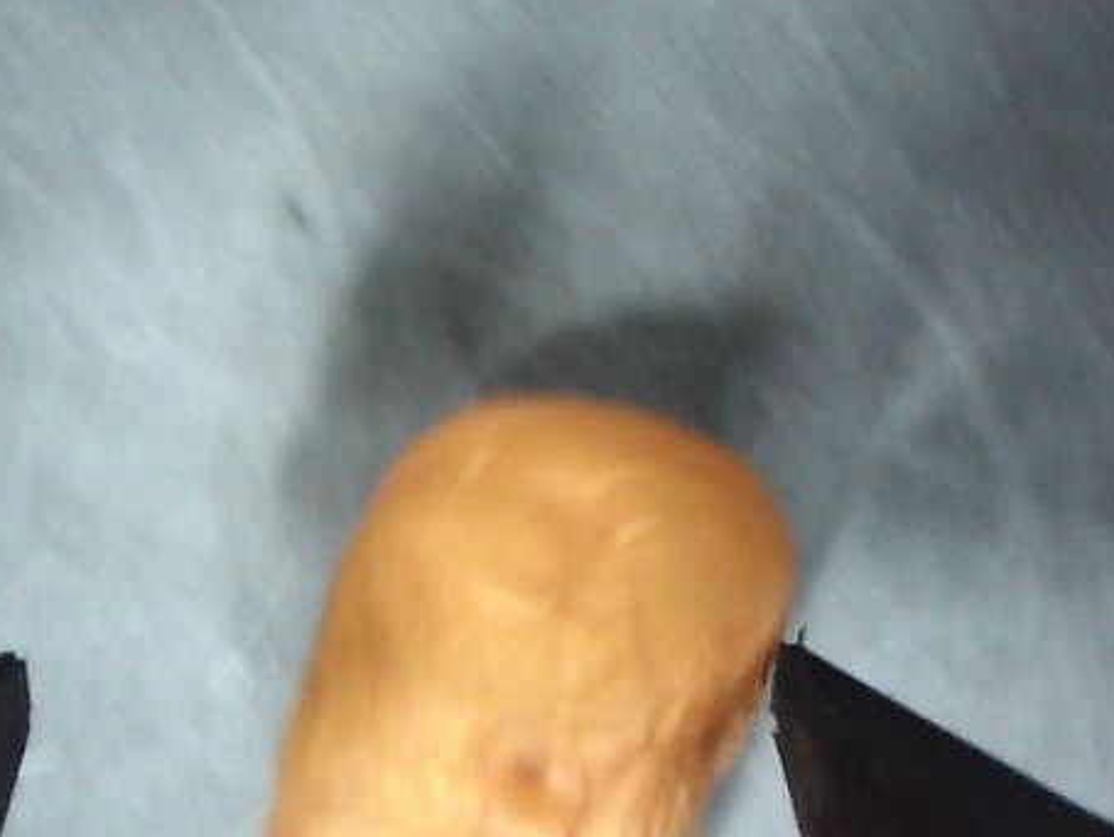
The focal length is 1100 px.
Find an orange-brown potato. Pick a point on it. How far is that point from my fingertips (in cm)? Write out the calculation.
Where the fingertips would meet: at (408, 686), depth: about 12.3 cm
Orange-brown potato: at (526, 700), depth: about 10.9 cm
Forward = object depth - fingertip depth = 10.9 - 12.3 = -1.4 cm
Right of the fingertips: about 1.1 cm
Down from the fingertips: about -0.2 cm
Distance = sqrt(forward^2 + right^2 + down^2) = sqrt((-1.4)^2 + 1.1^2 + (-0.2)^2) = 1.8 cm
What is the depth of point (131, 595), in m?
0.168
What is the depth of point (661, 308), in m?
0.142
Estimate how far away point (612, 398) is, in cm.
14.6
